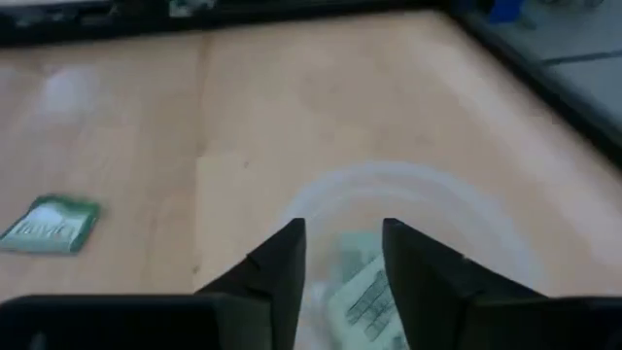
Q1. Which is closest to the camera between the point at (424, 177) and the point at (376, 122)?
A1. the point at (424, 177)

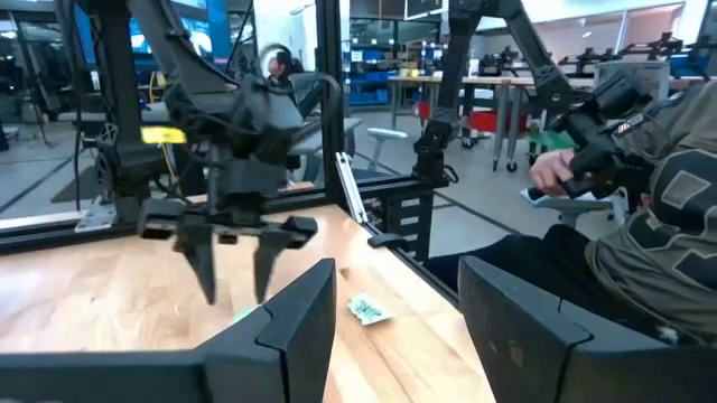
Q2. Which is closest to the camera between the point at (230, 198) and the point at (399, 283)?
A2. the point at (230, 198)

